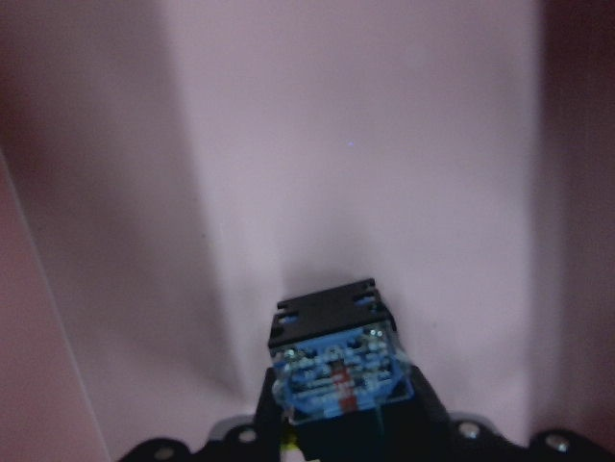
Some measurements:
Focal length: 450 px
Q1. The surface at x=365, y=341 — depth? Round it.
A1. About 0.11 meters.

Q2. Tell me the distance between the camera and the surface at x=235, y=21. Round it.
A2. About 0.12 meters.

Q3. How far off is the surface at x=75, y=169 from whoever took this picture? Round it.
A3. About 0.13 meters.

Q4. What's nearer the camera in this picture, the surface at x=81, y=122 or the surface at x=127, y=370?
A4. The surface at x=81, y=122.

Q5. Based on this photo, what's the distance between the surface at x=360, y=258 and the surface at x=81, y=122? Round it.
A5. About 0.09 meters.

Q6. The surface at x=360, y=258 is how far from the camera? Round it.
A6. About 0.14 meters.

